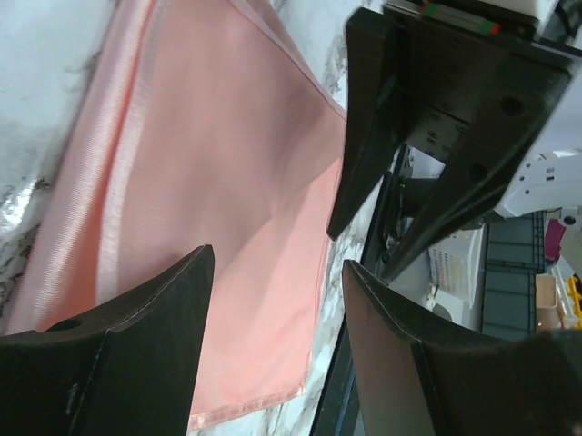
- the pink cloth at 217,181 side relative to gripper (left/right): left
- fingertip advance needed to reach the pink cloth at 217,181 (centimeters): 6
